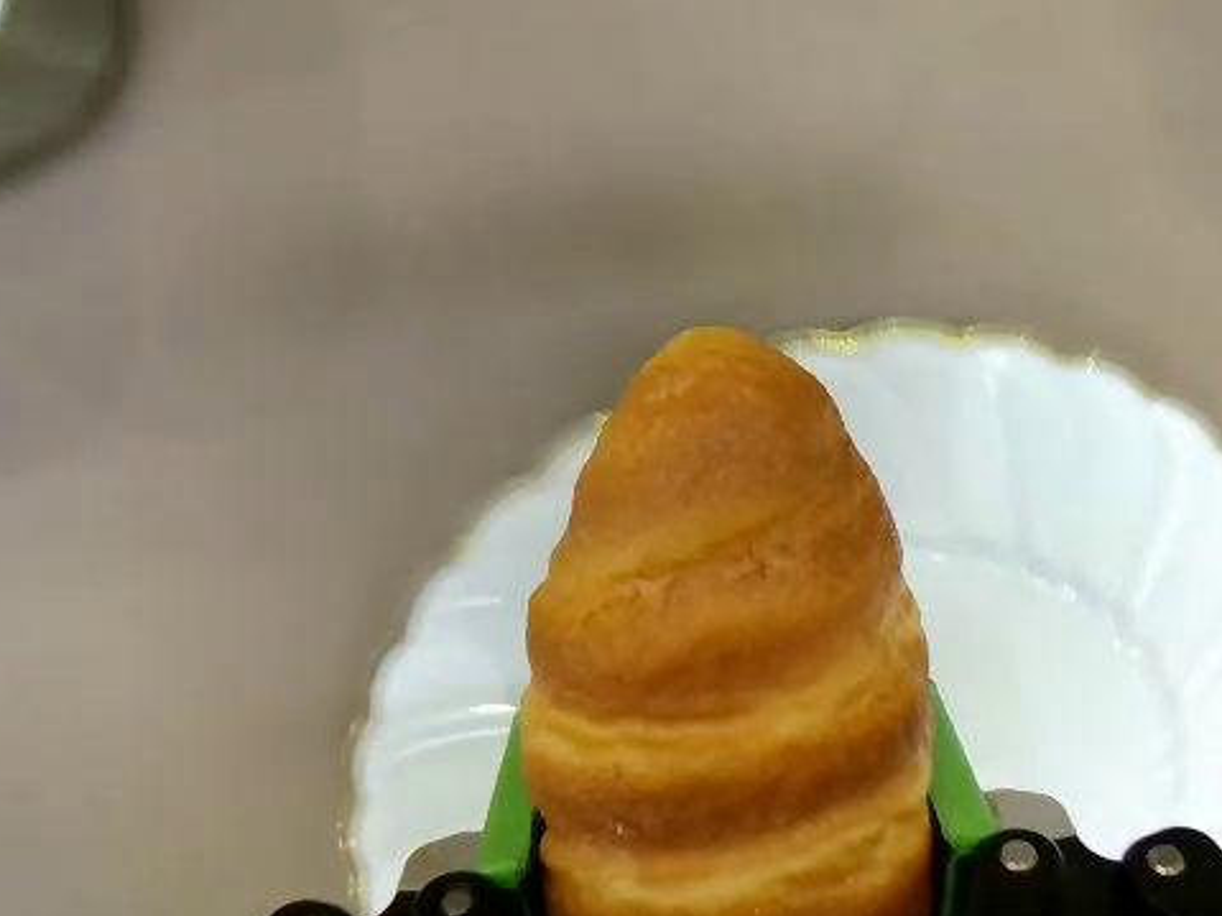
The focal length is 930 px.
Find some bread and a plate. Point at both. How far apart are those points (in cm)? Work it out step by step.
Bread: at (730, 697), depth ≈ 9.9 cm
Plate: at (1126, 618), depth ≈ 16.9 cm
Gap across the image ≈ 8.7 cm
Depth gap = 16.9 - 9.9 = 7.0 cm
Straight-line distance = sqrt(gap across the image^2 + depth gap^2) = sqrt(8.7^2 + 7.0^2) = 11.2 cm
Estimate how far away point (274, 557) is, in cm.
17.7
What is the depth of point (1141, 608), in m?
0.168
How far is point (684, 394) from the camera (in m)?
0.101
